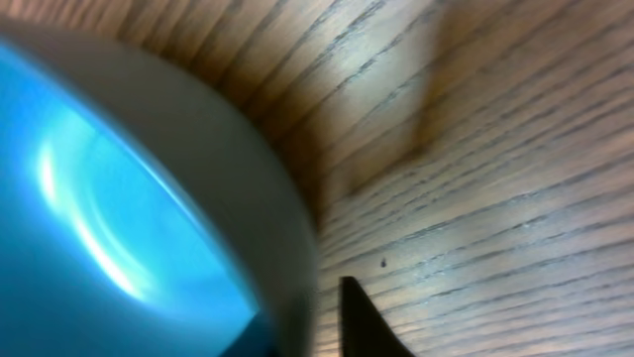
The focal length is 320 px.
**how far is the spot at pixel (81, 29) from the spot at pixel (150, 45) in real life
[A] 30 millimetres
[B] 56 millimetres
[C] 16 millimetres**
A

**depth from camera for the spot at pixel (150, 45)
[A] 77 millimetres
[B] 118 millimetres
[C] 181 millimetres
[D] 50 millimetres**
B

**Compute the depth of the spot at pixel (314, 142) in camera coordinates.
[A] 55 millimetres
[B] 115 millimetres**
B

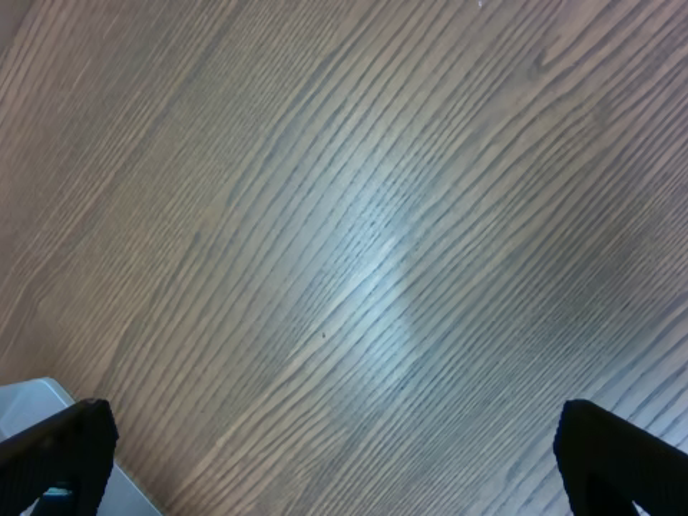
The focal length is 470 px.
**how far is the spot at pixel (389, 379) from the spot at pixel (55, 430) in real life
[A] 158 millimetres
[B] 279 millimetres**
B

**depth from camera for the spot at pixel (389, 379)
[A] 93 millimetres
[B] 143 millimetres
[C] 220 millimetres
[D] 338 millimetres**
D

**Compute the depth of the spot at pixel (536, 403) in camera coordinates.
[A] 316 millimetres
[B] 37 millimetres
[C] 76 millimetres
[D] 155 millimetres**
A

